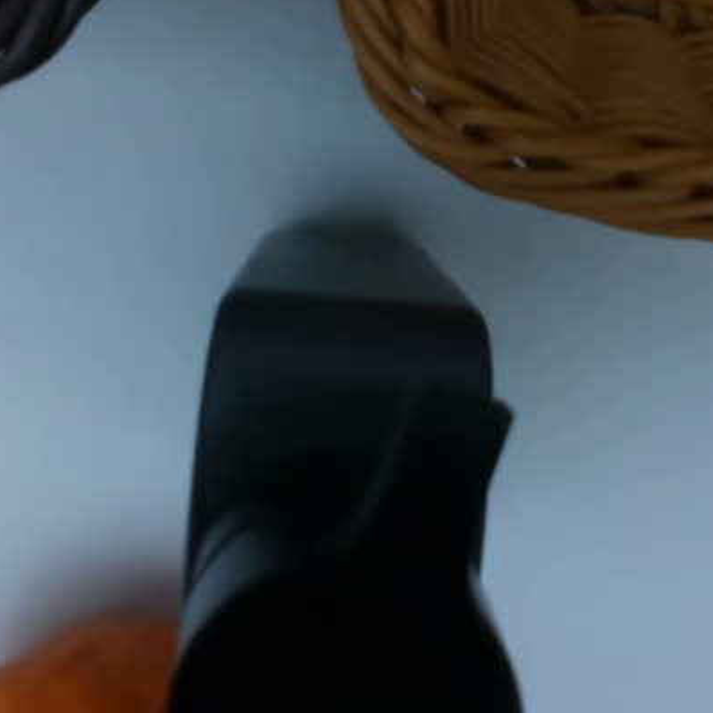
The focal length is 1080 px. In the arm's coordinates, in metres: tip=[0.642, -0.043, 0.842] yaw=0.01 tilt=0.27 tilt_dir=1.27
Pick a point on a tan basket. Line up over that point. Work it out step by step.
Tan basket: at (645, 40)
Where the gripper would land: (375, 567)
Error right in the image ≈ 0.064 m
Error up in the image ≈ 0.065 m
Image right, in the arm's axes = (cos(yaw), sin(yaw)) = (cos(0.01), sin(0.01)) = (1.000, 0.010)
Image up, in the arm's axes = (-sin(yaw), cos(yaw)) = (-0.010, 1.000)
Move = error right × image right + error up × image up = 0.064 × (1.000, 0.010) + 0.065 × (-0.010, 1.000) = (0.063, 0.066) m
Goal = tip + move = (0.642, -0.043) + (0.063, 0.066) = (0.705, 0.023) m
Distance to move = √(0.063² + 0.066²) = 0.091 m
Lined up already (within 0.02 m)? 0.091 ≥ 0.02, so no
